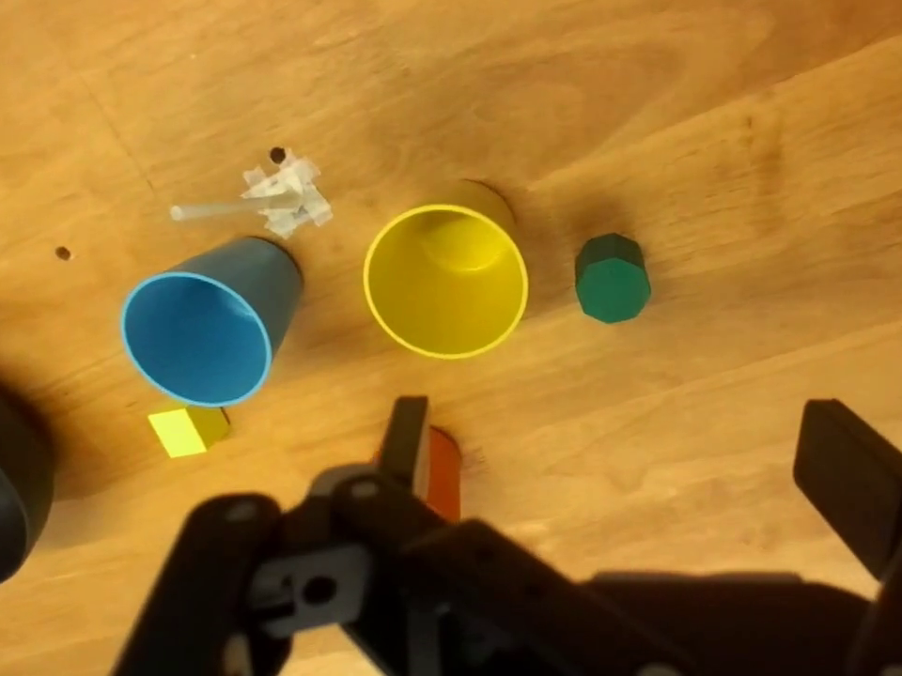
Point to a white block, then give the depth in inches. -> I can't find the white block in this picture.
At what distance from the camera does the yellow cup appear? Round it. Use a full sentence. -> The z-distance from the camera to the yellow cup is 15 inches.
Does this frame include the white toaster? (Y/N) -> N
Find a blue cup. Give the pixel, then the depth in inches. -> x=213, y=321, 16 inches
Give the pixel coordinates of a green block. -> x=613, y=290
